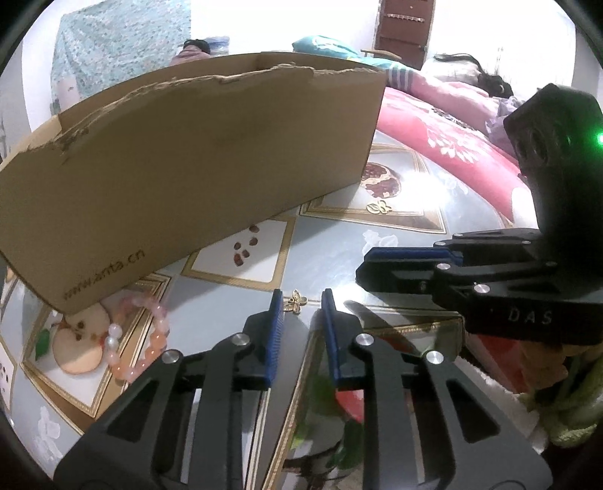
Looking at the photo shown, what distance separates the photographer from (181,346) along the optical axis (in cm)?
10.6

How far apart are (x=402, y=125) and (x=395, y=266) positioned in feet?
0.959

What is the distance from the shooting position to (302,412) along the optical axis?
9.1cm

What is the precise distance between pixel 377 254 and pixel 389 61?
2.487 ft

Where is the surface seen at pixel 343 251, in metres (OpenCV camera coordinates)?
(0.028, 0.008, 0.163)

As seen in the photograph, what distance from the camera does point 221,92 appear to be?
0.089 m

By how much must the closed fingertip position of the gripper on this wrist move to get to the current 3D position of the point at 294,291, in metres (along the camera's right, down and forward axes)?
(-0.005, -0.004, 0.008)

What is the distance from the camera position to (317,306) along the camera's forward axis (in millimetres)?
132

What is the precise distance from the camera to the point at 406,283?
10.5cm

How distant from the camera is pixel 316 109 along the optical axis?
0.132 metres

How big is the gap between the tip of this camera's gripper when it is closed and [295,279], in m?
0.017

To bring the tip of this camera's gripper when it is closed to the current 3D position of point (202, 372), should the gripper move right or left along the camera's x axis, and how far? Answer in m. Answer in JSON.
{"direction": "left", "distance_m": 0.034}

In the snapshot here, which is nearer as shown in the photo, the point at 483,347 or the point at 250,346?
the point at 250,346

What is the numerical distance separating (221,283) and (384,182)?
0.600 ft

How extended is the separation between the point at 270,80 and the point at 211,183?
0.219ft

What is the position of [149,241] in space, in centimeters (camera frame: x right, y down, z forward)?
(-9.4, 0.1, 11.8)

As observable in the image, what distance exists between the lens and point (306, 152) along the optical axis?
0.154 m

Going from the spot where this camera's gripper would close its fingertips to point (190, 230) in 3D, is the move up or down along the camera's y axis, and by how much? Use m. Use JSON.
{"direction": "up", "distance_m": 0.041}

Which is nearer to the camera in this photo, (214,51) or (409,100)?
(409,100)

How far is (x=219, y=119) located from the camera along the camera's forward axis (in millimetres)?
99

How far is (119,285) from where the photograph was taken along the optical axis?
0.391 ft

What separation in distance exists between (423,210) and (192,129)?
0.201 metres

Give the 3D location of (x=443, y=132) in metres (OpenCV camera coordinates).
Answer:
(0.228, -0.175, 0.296)

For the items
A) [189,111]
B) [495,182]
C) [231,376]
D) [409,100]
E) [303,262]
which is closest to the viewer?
[231,376]

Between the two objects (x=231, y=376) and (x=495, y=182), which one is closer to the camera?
(x=231, y=376)

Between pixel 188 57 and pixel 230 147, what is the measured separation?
1676 mm

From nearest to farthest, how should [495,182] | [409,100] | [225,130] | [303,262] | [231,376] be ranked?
[231,376]
[225,130]
[303,262]
[495,182]
[409,100]
